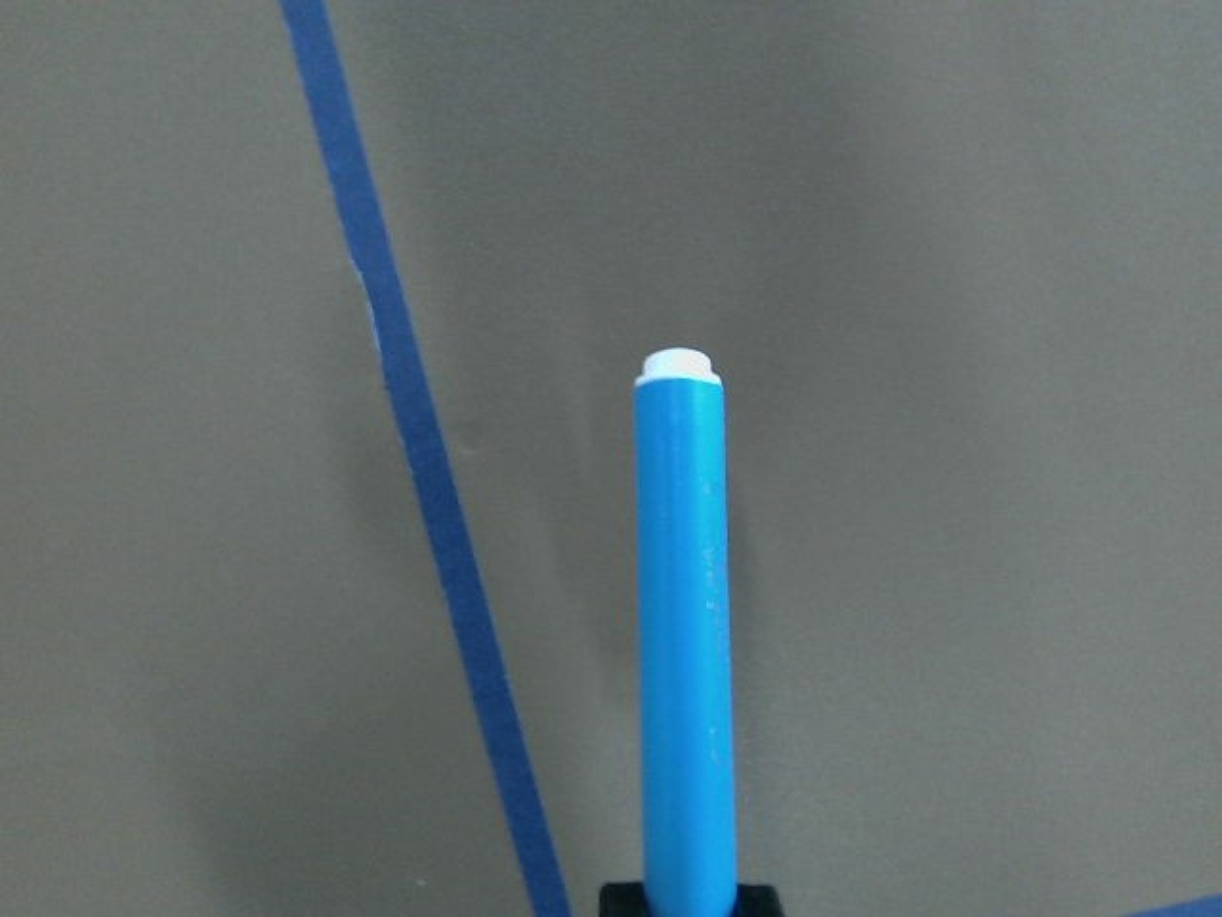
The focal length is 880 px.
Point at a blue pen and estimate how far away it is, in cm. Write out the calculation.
Pixel: (680, 405)
Edges: (640, 633), (728, 631)
Apparent span = sqrt((728 - 640)**2 + (633 - 631)**2) = 88 px
Actual span ~ 1.4 cm
Distance = focal length * actual span / apparent span = 880 * 1.4 / 88 = 14.0 cm
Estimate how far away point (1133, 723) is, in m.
0.25
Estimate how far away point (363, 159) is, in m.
0.22
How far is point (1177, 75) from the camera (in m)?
0.23
